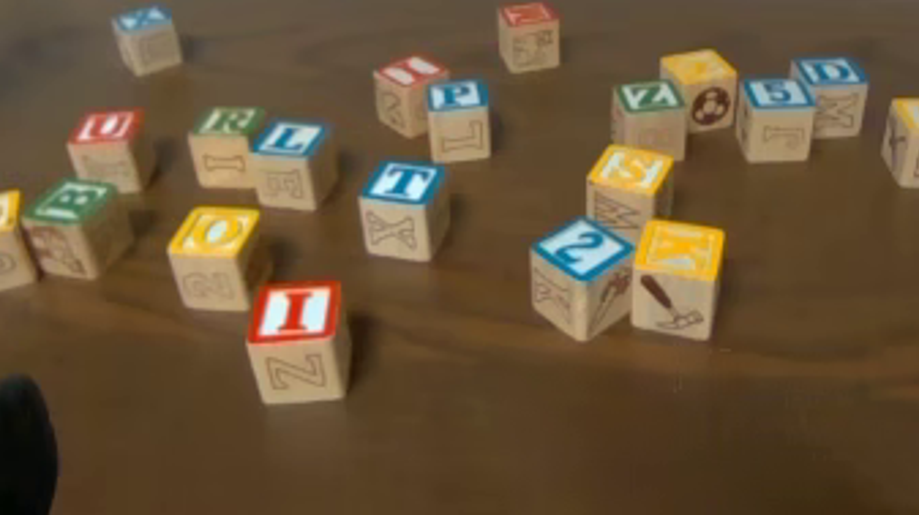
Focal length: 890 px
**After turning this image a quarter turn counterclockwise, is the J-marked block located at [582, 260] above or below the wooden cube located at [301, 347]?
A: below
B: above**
B

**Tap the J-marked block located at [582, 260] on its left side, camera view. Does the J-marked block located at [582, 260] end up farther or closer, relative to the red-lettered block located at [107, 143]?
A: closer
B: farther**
B

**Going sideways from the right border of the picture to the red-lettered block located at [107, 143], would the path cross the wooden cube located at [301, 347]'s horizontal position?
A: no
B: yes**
B

